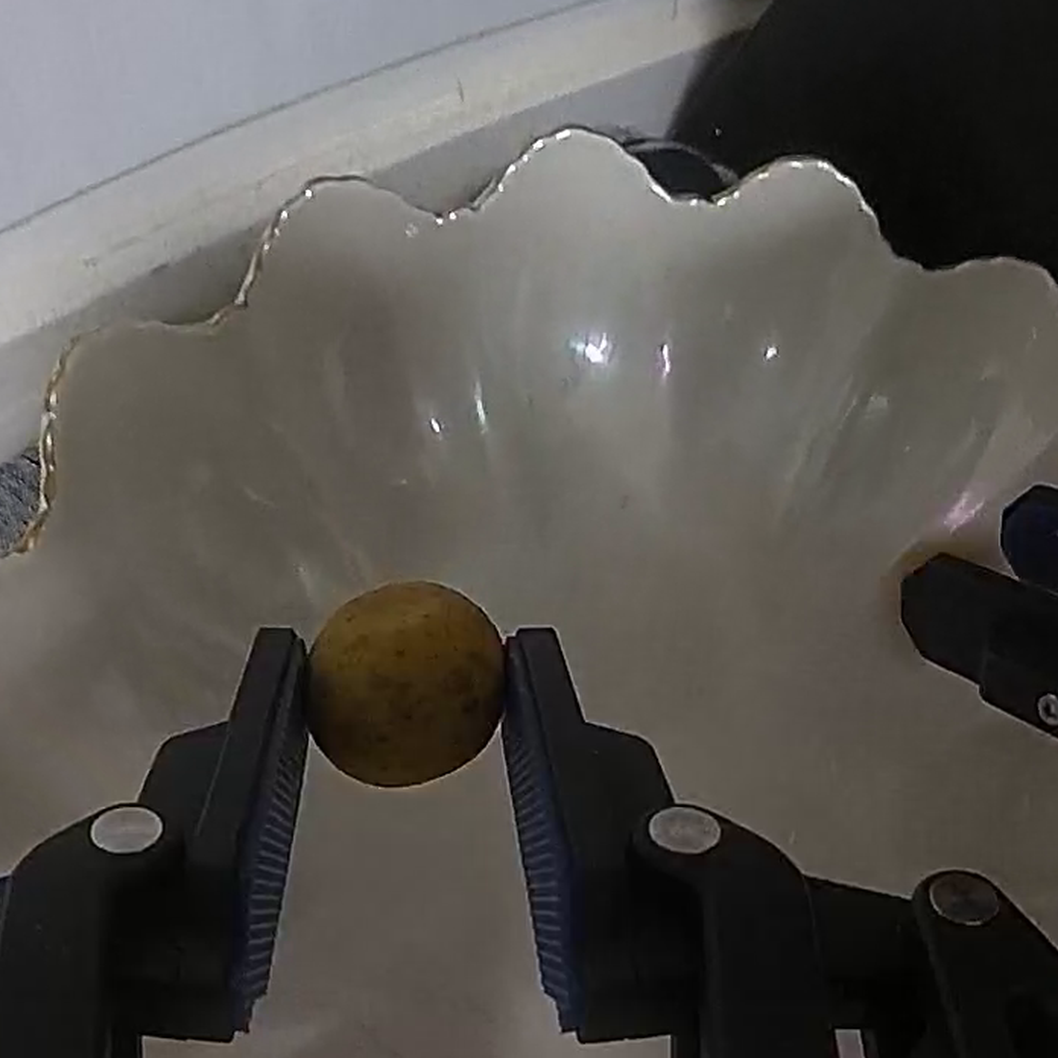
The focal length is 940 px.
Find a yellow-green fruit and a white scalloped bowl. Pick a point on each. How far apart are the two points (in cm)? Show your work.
Yellow-green fruit: at (402, 704), depth: about 10.8 cm
White scalloped bowl: at (681, 437), depth: about 22.5 cm
Offset in the image plane: about 7.5 cm
Depth offset = 22.5 - 10.8 = 11.7 cm
Total distance = sqrt(offset in the image plane^2 + depth offset^2) = sqrt(7.5^2 + 11.7^2) = 13.9 cm
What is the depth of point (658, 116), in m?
0.30
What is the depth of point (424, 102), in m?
0.26
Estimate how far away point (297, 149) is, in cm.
24.3
